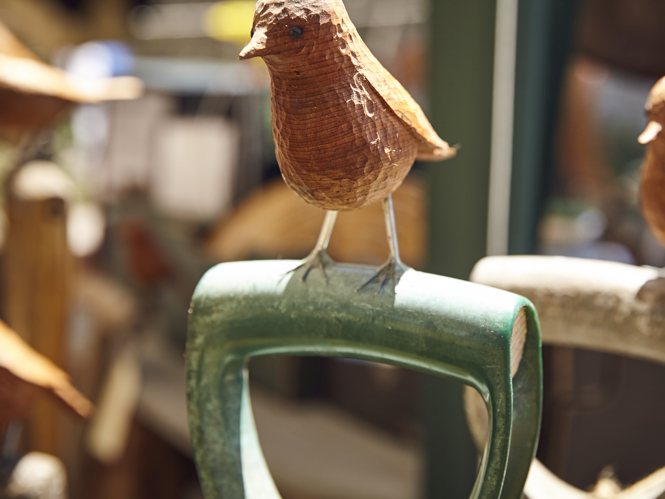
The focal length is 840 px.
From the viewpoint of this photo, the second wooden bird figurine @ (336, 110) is 27.7 cm away.
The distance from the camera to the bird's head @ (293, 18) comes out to 26.6 cm.
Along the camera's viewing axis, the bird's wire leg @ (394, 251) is 30.9 cm out.
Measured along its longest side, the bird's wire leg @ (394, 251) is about 3.5 cm.
